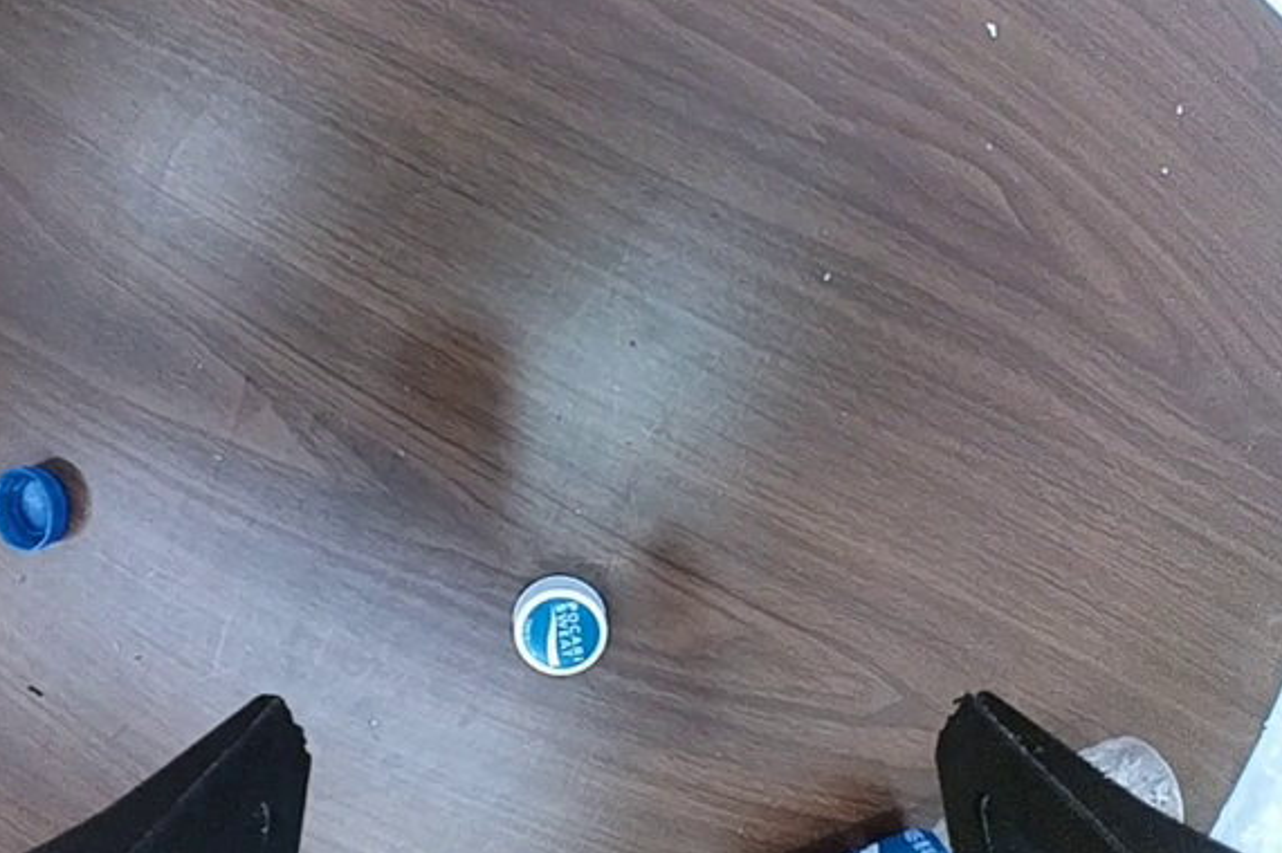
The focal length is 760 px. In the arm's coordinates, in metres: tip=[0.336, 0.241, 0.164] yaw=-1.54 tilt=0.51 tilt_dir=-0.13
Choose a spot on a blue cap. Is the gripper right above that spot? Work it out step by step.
Blue cap: pixel (30, 497)
Spot straight below the gripper: (583, 557)
Gap right in the picture ~ -0.206 m
Gap up in the picture ~ 0.015 m
Picture right, in the arm's axes = (cos(yaw), sin(yaw)) = (cos(-1.54), sin(-1.54)) = (0.031, -1.000)
Picture up, in the arm's axes = (-sin(yaw), cos(yaw)) = (1.000, 0.031)
Move = gap right * picture right + gap up * picture up = -0.206 * (0.031, -1.000) + 0.015 * (1.000, 0.031) = (0.009, 0.206) m
Target = tip + move = (0.336, 0.241) + (0.009, 0.206) = (0.345, 0.447) m
Length of the move = sqrt(0.009**2 + 0.206**2) = 0.206 m
Lined up (within 0.02 m)? 0.206 >= 0.02, so no
